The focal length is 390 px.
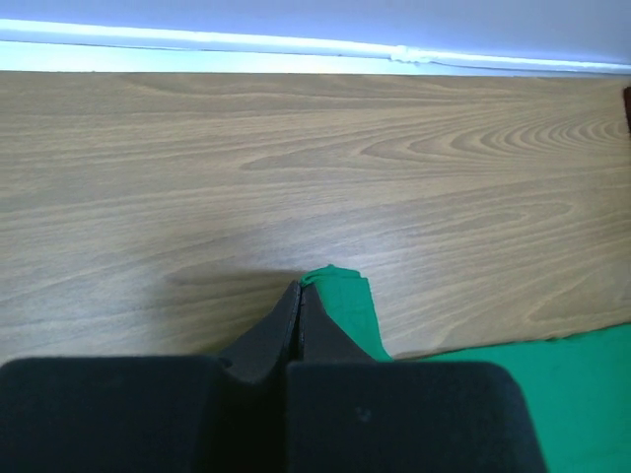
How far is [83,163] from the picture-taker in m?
0.240

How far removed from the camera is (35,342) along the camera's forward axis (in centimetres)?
22.3

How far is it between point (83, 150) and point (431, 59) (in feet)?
0.946

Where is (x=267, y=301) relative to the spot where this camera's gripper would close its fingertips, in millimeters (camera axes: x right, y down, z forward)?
(-29, 24, 124)

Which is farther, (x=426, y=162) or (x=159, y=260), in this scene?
(x=426, y=162)

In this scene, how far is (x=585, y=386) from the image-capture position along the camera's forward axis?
1.214 feet

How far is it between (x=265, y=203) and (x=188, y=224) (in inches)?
2.18

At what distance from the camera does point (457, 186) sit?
1.122 feet

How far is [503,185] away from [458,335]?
0.147 m

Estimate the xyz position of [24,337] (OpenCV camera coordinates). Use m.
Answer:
(-0.171, 0.056, 0.222)

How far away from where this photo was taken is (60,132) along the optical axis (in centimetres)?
23.7

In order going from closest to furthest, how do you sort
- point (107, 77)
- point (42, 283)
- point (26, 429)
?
point (26, 429) < point (42, 283) < point (107, 77)

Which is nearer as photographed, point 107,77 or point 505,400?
point 505,400

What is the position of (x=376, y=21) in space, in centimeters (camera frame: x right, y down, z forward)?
(4.4, -16.5, 28.8)

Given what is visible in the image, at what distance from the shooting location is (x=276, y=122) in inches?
11.31

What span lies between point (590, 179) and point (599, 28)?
14.5 centimetres

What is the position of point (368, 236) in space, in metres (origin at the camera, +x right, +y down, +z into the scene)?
(0.040, -0.003, 0.306)

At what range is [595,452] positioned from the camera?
1.168ft

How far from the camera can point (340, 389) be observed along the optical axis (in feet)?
0.104

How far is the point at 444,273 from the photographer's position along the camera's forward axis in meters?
0.328

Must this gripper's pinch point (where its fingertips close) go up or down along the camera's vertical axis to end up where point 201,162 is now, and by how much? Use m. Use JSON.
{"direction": "up", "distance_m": 0.073}

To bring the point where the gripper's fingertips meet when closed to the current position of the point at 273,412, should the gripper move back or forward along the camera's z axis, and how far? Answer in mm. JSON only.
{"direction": "back", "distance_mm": 100}

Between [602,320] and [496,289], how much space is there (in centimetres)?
14.5

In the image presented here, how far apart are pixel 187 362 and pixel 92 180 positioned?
0.250 meters

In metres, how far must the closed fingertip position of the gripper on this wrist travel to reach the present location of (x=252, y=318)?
0.131

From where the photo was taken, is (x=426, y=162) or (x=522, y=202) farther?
(x=522, y=202)

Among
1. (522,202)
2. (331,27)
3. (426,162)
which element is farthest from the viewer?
(522,202)
